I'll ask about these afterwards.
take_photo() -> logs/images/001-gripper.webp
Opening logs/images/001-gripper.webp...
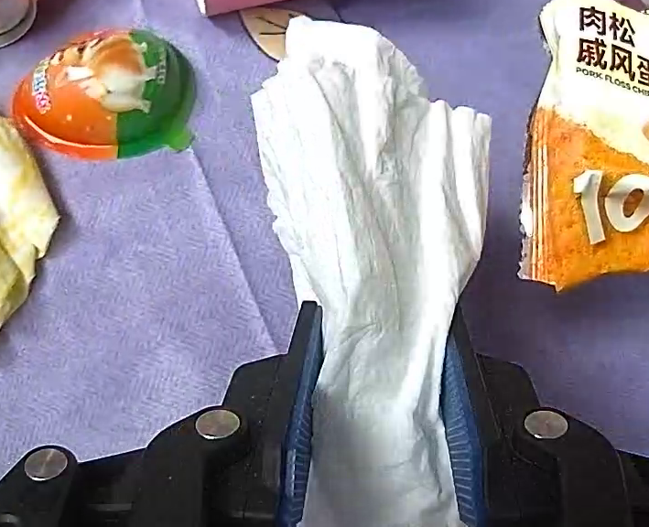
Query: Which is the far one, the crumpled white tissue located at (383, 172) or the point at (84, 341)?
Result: the point at (84, 341)
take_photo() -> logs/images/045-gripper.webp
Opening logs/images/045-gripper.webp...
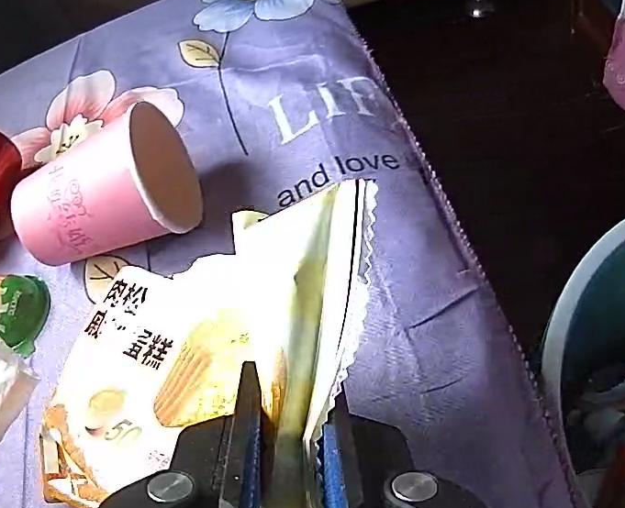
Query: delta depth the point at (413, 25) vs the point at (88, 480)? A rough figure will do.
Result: 41 inches
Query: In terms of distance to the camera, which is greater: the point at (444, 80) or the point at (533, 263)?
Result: the point at (444, 80)
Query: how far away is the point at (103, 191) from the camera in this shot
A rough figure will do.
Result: 10 inches
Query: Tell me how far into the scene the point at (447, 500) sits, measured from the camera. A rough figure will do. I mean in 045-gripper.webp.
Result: 3 inches
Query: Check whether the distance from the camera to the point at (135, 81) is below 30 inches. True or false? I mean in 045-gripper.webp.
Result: true
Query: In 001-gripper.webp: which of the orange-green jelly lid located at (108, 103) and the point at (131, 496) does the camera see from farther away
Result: the orange-green jelly lid located at (108, 103)
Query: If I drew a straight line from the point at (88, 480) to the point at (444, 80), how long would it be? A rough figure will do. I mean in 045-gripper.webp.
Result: 42 inches
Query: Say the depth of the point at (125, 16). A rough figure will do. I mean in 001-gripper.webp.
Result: 8 inches
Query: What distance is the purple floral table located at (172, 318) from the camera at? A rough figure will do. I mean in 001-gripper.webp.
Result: 7 inches
